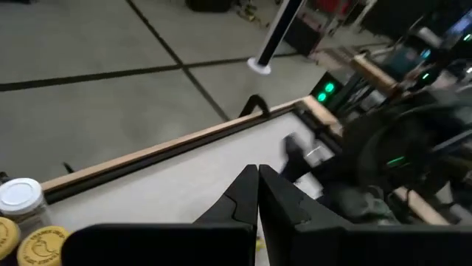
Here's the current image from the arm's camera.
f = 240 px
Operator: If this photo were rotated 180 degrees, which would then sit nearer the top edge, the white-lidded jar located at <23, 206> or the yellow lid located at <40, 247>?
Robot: the yellow lid
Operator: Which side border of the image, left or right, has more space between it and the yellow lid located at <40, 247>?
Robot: right
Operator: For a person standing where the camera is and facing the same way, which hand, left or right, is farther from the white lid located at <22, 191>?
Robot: right
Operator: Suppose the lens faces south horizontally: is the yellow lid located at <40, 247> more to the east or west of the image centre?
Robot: east
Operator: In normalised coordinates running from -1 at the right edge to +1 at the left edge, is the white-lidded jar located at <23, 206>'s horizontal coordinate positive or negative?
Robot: positive
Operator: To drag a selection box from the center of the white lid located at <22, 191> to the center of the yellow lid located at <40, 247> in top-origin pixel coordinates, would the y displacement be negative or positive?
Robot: positive
